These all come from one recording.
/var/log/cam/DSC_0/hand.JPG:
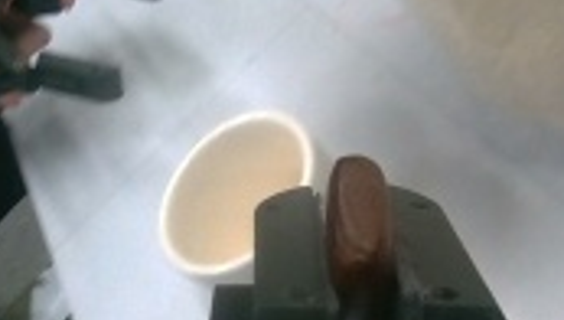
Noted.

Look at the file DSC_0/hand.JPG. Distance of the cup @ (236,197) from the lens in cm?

About 27.0 cm from the camera.

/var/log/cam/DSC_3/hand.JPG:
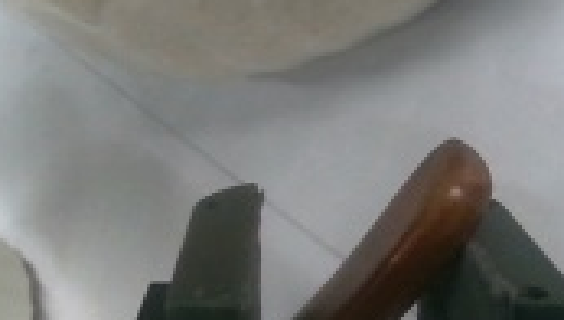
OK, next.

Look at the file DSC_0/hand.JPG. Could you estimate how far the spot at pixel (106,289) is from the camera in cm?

Roughly 35.7 cm from the viewpoint.

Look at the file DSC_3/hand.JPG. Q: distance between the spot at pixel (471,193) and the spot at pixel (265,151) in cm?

Straight line: 7.9 cm.

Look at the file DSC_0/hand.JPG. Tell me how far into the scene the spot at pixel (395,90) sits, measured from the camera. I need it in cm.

Around 32.3 cm.

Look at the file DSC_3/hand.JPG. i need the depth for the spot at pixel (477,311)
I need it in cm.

Maybe 7.5 cm.

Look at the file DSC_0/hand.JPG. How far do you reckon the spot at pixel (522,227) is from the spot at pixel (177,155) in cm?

Around 19.8 cm, point to point.

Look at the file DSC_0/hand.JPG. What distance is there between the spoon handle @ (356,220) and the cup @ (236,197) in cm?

About 18.1 cm.

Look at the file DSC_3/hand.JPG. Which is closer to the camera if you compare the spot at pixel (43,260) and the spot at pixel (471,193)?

It looks like the spot at pixel (471,193) is nearer.

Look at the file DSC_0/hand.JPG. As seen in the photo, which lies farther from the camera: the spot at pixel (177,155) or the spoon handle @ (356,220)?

The spot at pixel (177,155) is further away.

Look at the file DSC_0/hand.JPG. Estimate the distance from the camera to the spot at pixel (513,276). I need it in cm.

I'd say 24.1 cm.

